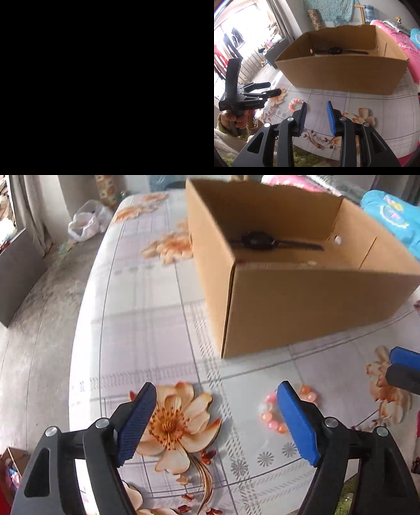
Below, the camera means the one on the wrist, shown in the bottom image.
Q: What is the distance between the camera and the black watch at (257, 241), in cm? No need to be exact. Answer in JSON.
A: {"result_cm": 27}
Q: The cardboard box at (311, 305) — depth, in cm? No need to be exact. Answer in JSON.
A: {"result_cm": 13}
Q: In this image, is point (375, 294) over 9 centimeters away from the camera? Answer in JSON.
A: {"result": true}
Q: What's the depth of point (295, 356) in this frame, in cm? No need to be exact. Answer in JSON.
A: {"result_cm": 20}
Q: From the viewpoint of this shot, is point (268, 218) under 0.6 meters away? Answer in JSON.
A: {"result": true}
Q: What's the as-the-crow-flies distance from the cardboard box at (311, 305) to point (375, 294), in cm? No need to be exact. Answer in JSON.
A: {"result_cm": 9}
